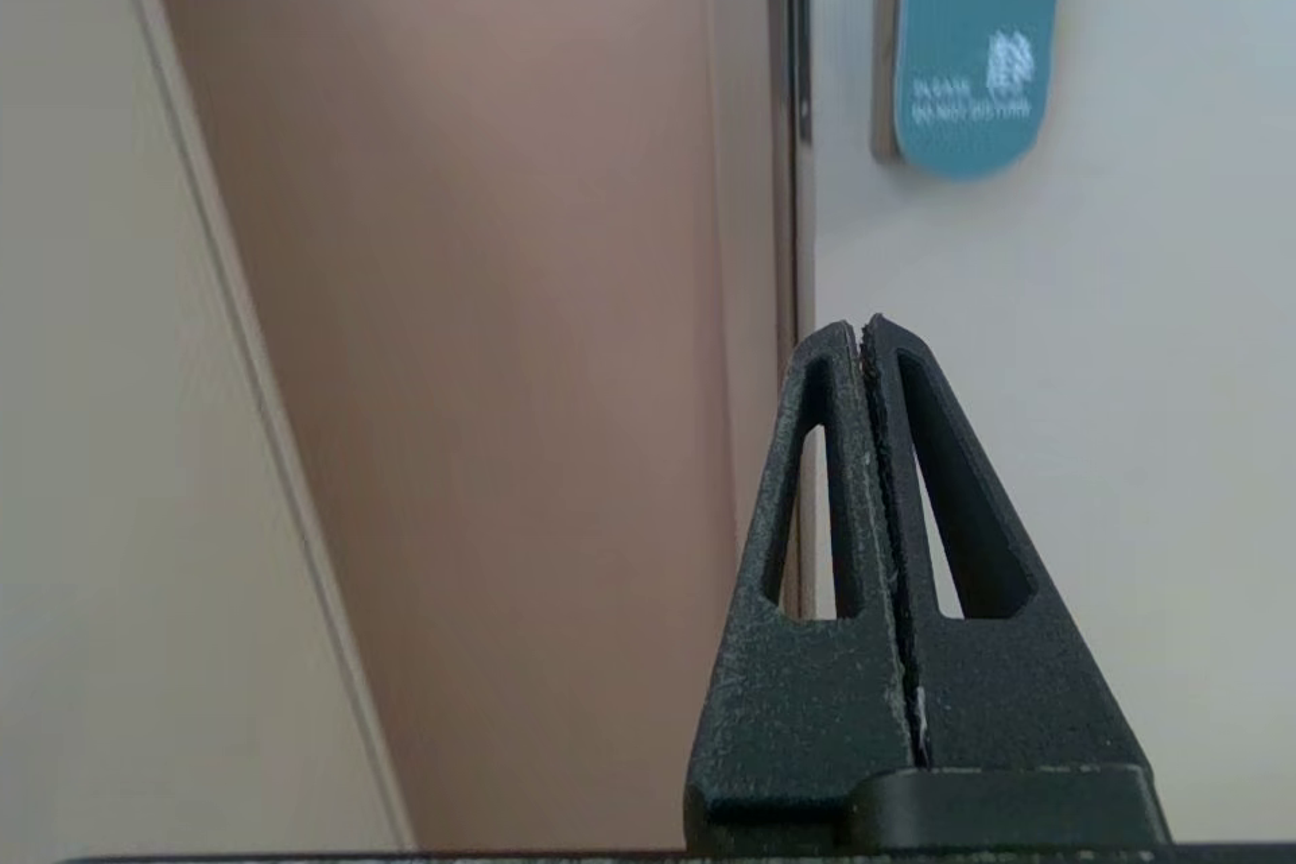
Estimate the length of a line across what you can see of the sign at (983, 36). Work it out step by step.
True size ~ 9.2 cm
Opposite edges: (873, 33), (1053, 38)
Size in the image = sqrt((1053 - 873)**2 + (38 - 33)**2) = 180 px
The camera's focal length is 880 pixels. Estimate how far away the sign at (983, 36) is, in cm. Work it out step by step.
Depth = focal length * true size / size in the image = 880 * 9.2 / 180 = 45.0 cm
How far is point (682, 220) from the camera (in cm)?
54.0
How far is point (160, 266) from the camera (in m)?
0.343
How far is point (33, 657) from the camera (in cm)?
24.6
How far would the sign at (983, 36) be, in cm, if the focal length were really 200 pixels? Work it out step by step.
Depth = focal length * true size / size in the image = 200 * 9.2 / 180 = 10.2 cm
